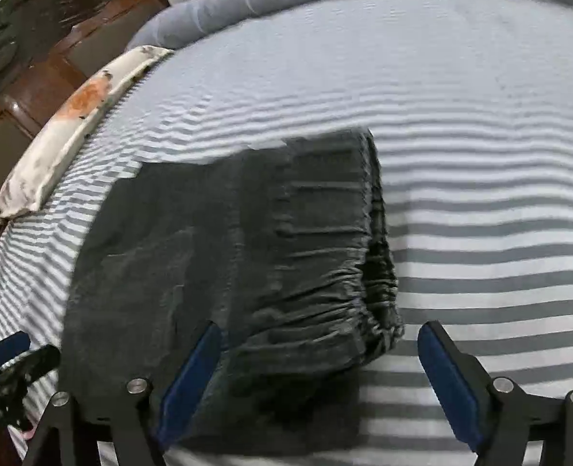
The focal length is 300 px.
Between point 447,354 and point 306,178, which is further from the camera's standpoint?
point 306,178

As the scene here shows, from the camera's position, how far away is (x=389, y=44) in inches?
12.50

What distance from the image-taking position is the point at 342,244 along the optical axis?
138mm

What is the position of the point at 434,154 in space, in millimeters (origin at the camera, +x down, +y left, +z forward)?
(-58, -105, 191)

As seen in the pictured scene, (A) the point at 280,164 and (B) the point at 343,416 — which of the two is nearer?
(B) the point at 343,416

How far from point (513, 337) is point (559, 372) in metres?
0.036

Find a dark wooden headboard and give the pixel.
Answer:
(7, 91)

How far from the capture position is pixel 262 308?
139 millimetres

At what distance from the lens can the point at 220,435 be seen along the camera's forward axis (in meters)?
0.136

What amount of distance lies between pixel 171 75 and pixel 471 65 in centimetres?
60.8

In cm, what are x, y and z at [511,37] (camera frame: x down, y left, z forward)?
(-28.4, -30.4, 25.8)

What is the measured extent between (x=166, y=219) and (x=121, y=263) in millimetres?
59

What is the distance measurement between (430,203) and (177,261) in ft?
0.577

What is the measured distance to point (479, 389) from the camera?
6.1 centimetres

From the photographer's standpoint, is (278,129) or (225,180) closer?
(225,180)

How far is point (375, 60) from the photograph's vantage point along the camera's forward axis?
298 mm

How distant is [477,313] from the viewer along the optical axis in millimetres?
127

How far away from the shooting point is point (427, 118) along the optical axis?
21.4 cm
